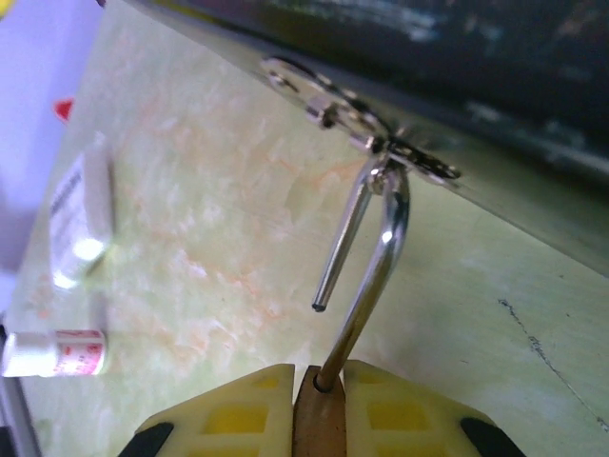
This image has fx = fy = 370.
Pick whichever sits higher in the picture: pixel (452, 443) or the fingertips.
The fingertips
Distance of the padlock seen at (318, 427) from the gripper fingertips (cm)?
2.1 cm
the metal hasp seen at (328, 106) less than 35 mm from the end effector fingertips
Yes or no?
No
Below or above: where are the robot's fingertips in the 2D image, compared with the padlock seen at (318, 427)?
Above
